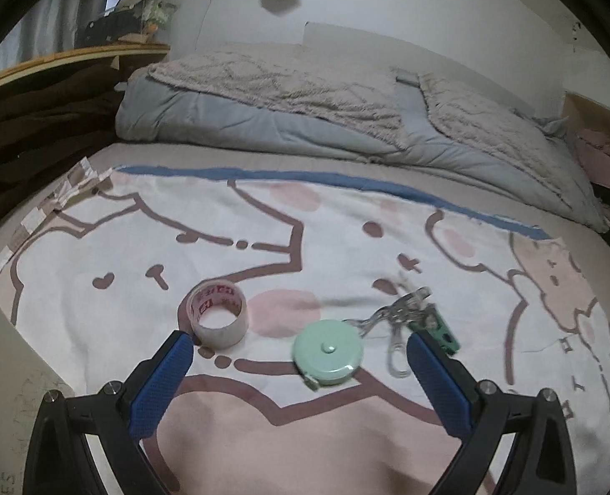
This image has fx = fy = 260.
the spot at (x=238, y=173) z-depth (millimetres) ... 348
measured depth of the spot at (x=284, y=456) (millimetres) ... 111
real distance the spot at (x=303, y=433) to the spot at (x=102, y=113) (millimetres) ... 725
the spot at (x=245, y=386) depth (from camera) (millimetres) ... 147
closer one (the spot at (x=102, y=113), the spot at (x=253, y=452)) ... spot at (x=253, y=452)
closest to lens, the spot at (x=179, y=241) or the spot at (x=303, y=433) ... spot at (x=303, y=433)
